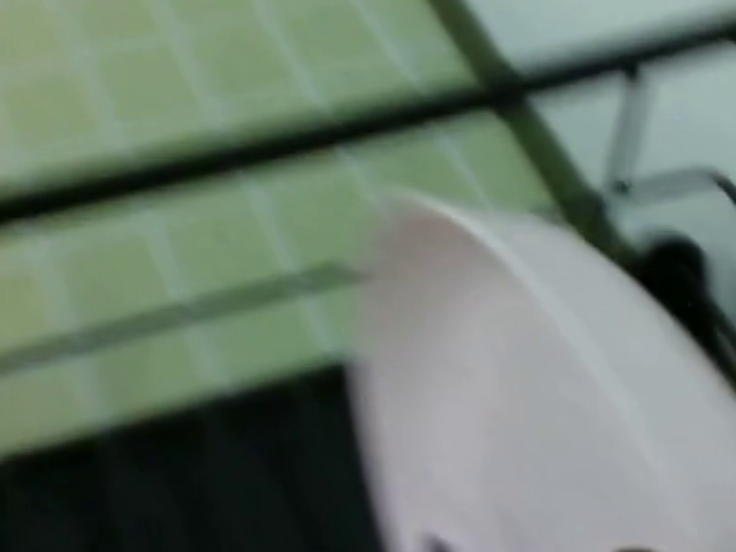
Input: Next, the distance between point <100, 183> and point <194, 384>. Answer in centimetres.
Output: 8.2cm
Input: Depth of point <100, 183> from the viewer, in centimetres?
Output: 30.2cm
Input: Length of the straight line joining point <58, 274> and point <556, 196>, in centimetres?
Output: 17.6cm
